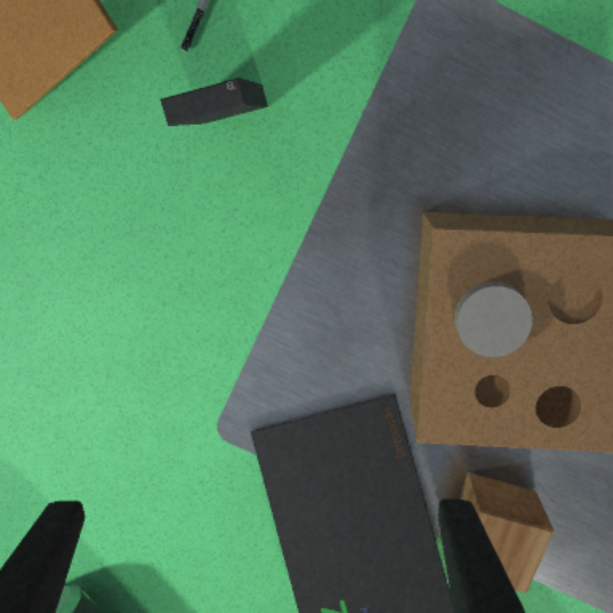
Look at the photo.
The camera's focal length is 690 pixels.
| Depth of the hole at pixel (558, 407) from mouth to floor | 15 millimeters |
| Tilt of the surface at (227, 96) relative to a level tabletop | 0 deg |
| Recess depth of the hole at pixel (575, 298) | 3 millimeters |
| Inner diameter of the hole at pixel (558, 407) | 21 millimeters |
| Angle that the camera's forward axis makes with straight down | 16 deg |
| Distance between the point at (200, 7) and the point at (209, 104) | 76 millimeters |
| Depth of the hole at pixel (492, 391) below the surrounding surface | 8 millimeters |
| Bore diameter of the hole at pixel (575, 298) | 23 millimeters |
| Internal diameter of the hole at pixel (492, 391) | 16 millimeters |
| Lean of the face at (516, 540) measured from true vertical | 90 deg |
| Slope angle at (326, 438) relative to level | 17 deg |
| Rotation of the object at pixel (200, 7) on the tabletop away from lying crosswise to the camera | 63 deg |
